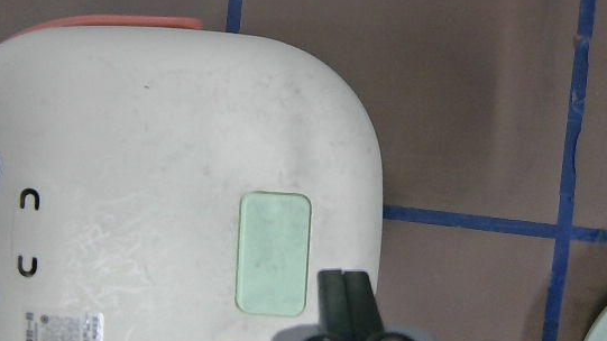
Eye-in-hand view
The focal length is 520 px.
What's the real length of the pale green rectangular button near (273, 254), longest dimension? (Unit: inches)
About 1.7in
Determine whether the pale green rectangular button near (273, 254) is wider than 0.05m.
No
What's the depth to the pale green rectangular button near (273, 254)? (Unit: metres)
About 0.188m
